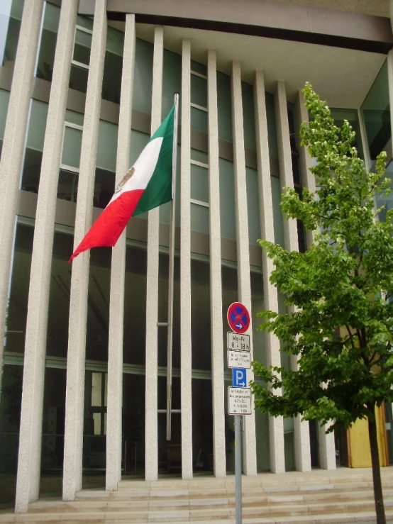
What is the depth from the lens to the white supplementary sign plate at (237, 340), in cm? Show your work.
Edges: (227, 341), (250, 341)
Real size parallel to the image plane ≈ 33.1 cm
Size in the image = 250 − 227 = 23 px
Focal length ≈ 510 px
Distance = focal length × real size ÷ size in the image = 510 × 33.1 ÷ 23 = 734.0 cm
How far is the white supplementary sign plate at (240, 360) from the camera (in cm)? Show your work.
Edges: (227, 359), (250, 359)
Real size parallel to the image plane ≈ 32.7 cm
Size in the image = 250 − 227 = 23 px
Distance = focal length × real size ÷ size in the image = 510 × 32.7 ÷ 23 = 725.1 cm
